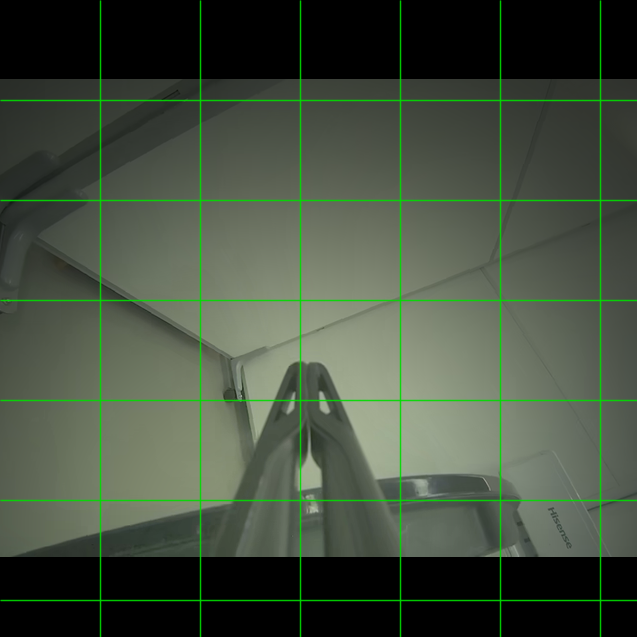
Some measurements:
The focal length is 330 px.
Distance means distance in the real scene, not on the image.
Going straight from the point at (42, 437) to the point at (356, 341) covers 934 mm.
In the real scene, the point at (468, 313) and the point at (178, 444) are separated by 1000 mm, point to point.
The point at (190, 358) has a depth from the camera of 1129 mm.
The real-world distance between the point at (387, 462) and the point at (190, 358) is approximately 749 mm.
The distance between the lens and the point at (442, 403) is 1029 mm.
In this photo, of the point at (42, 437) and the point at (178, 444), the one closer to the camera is the point at (42, 437).
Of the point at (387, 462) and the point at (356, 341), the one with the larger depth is the point at (356, 341).
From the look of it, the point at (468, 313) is 1121 mm from the camera.
